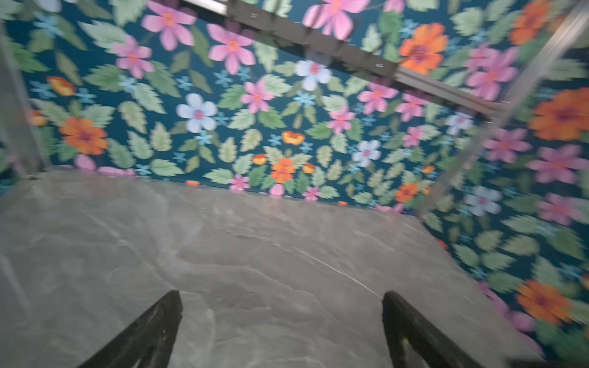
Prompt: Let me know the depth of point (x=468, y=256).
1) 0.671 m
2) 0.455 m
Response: 1

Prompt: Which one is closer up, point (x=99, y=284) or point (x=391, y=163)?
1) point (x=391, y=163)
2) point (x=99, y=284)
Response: 2

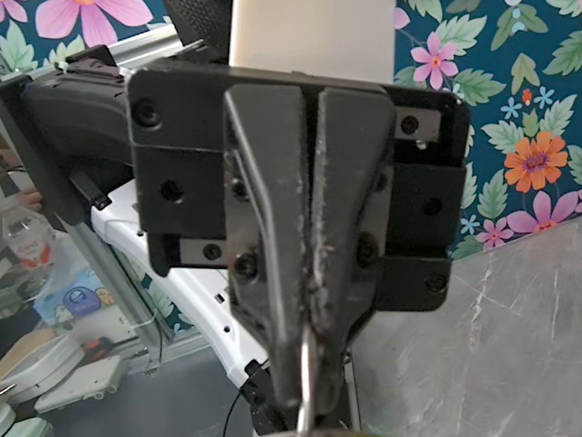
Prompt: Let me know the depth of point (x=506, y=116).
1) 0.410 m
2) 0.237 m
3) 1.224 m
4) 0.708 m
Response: 4

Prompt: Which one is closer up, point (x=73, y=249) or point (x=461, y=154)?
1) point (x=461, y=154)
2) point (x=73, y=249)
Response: 1

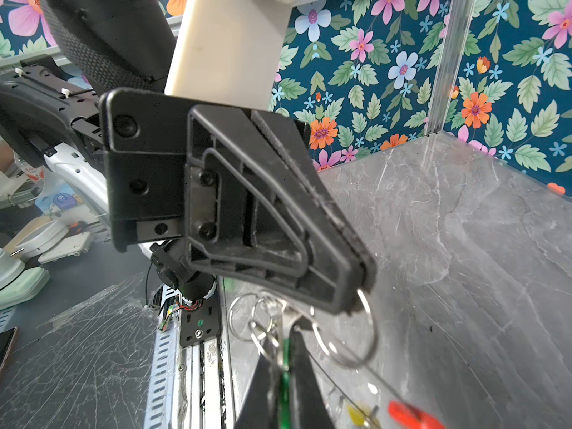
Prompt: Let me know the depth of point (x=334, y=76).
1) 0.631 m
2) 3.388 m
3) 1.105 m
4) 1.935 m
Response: 1

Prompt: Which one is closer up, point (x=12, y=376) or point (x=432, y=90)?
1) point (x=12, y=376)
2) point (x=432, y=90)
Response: 1

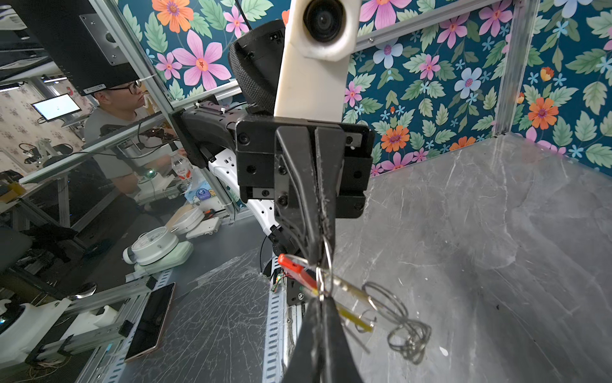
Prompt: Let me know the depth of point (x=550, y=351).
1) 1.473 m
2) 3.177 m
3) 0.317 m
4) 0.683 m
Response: 3

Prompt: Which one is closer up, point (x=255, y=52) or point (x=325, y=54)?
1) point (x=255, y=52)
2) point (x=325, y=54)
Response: 2

